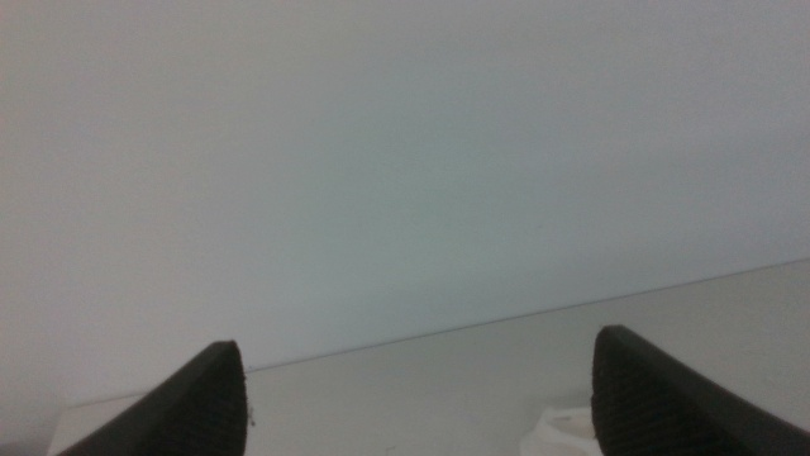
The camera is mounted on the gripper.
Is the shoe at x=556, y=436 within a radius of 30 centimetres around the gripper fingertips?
no
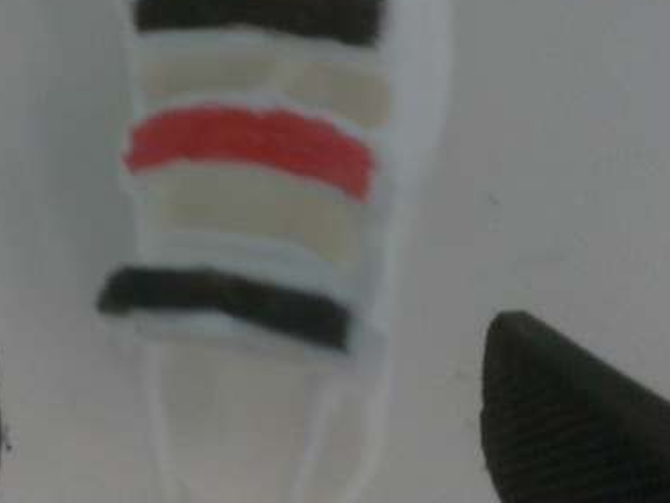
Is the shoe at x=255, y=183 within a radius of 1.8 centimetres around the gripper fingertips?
no
